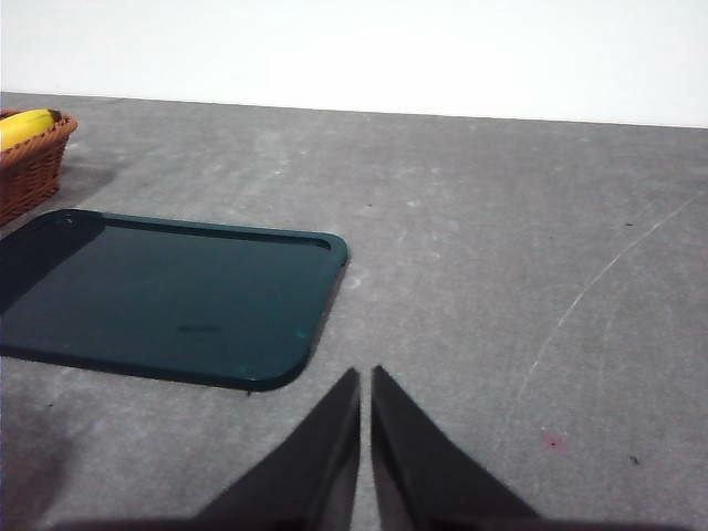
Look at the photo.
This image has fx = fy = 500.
> how far away is the surface at (586, 133) from the camera in this shot
Reply in plain English.
The distance from the camera to the surface at (586, 133) comes out to 627 mm.
> How far does the dark tray near (166, 300) lie from the point of view of this shot? Reply in plain English.
The depth at the dark tray near (166, 300) is 335 mm.
> For the surface at (33, 235) and the surface at (585, 154), which is farther from the camera? Reply in plain English.
Comparing how far the surface at (33, 235) and the surface at (585, 154) are from the camera, the farther is the surface at (585, 154).
> I'm checking: the surface at (51, 87) further than 1400 mm from the camera? Write 1 for yes and 0 for no.
0
> How far is the surface at (355, 382) from where the picture was taken? Reply in plain English.
Along the camera's viewing axis, the surface at (355, 382) is 112 mm out.
> Straight-line distance, the dark tray near (166, 300) to the surface at (585, 154)? Reply in plain English.
The distance of the dark tray near (166, 300) from the surface at (585, 154) is about 473 mm.
